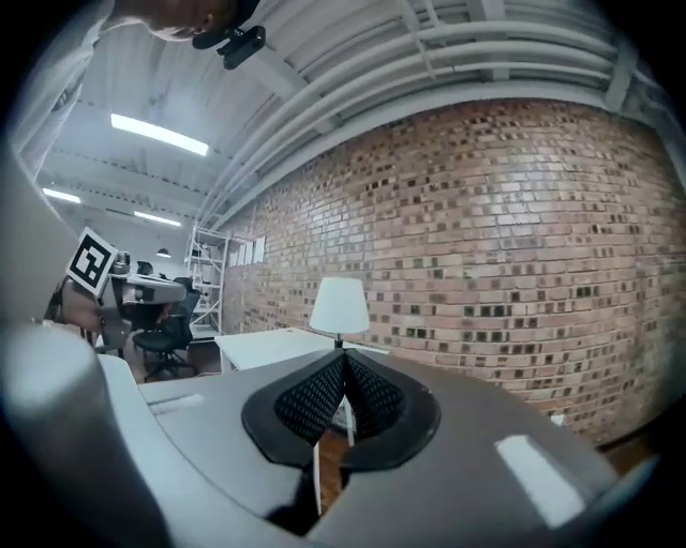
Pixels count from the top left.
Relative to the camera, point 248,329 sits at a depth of 1.70 m.
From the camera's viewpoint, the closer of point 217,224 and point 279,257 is point 279,257.
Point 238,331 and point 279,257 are 1.29 m apart.
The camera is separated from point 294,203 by 1.48 m.
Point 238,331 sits 1.86 m from the camera.
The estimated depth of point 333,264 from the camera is 1.11 m.
